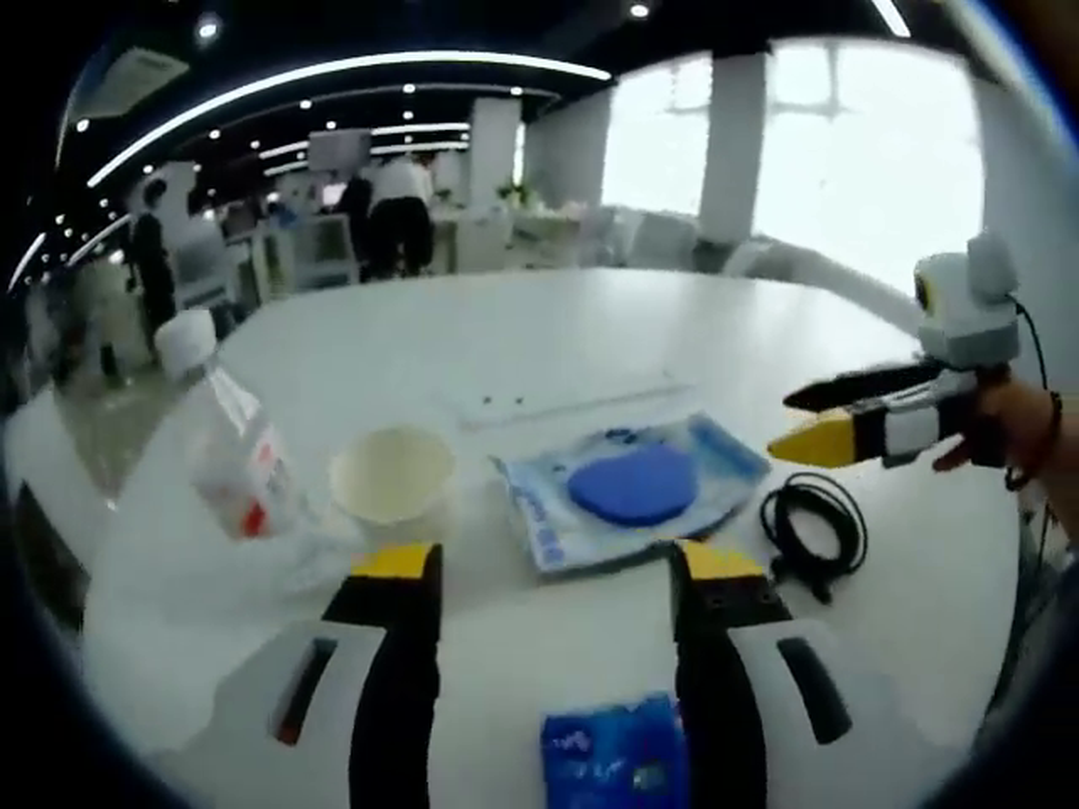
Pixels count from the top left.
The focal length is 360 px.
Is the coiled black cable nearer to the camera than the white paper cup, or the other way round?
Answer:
white paper cup
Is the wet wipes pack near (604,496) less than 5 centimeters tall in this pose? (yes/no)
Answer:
yes
